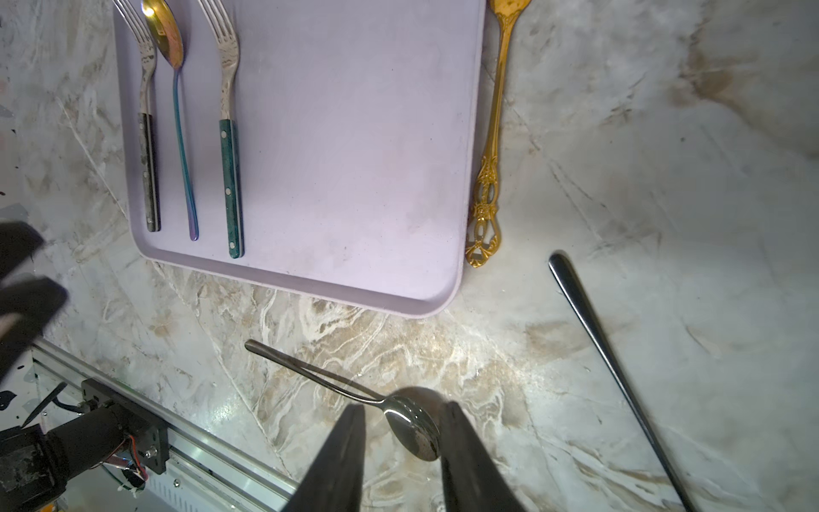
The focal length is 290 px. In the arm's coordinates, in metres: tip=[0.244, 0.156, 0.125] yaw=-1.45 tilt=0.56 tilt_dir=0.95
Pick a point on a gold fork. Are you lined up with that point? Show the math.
Gold fork: at (476, 254)
Going straight down, the gripper lands at: (473, 319)
Gap right in the picture ~ 0.001 m
Gap up in the picture ~ 0.042 m
Picture right, in the arm's axes = (cos(yaw), sin(yaw)) = (cos(-1.45), sin(-1.45)) = (0.121, -0.993)
Picture up, in the arm's axes = (-sin(yaw), cos(yaw)) = (0.993, 0.121)
Move = gap right * picture right + gap up * picture up = 0.001 * (0.121, -0.993) + 0.042 * (0.993, 0.121) = (0.042, 0.004) m
New position = tip + move = (0.244, 0.156) + (0.042, 0.004) = (0.286, 0.160) m
Distance to move = sqrt(0.042**2 + 0.004**2) = 0.042 m
Lined up (within 0.02 m)? 0.042 >= 0.02, so no
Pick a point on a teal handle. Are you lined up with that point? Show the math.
Teal handle: at (226, 125)
Going straight down, the gripper lands at: (473, 319)
Gap right in the picture ~ -0.213 m
Gap up in the picture ~ 0.139 m
Picture right, in the arm's axes = (cos(yaw), sin(yaw)) = (cos(-1.45), sin(-1.45)) = (0.121, -0.993)
Picture up, in the arm's axes = (-sin(yaw), cos(yaw)) = (0.993, 0.121)
Move = gap right * picture right + gap up * picture up = -0.213 * (0.121, -0.993) + 0.139 * (0.993, 0.121) = (0.112, 0.228) m
New position = tip + move = (0.244, 0.156) + (0.112, 0.228) = (0.356, 0.384) m
Distance to move = sqrt(0.112**2 + 0.228**2) = 0.254 m
Lined up (within 0.02 m)? 0.254 >= 0.02, so no
